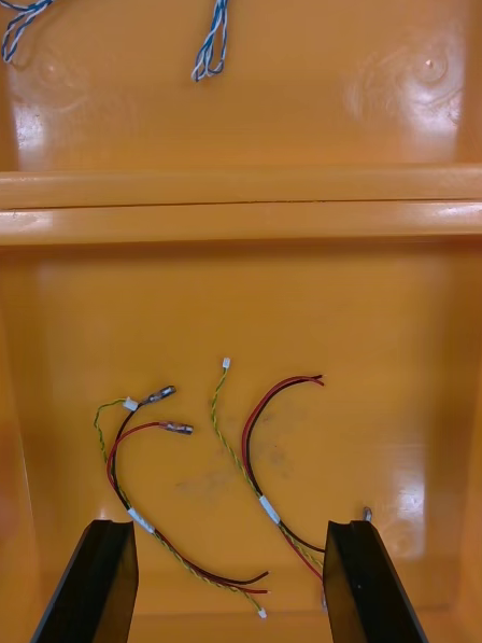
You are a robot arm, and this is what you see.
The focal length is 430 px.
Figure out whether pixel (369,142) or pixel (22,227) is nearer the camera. Pixel (22,227) is closer to the camera.
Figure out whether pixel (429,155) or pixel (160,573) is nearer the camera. Pixel (429,155) is closer to the camera.
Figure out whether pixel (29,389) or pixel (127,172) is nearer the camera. Pixel (127,172) is closer to the camera.
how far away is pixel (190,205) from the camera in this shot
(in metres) The camera is 0.184 metres from pixel (190,205).
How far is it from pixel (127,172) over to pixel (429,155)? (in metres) Around 0.172 metres, point to point.
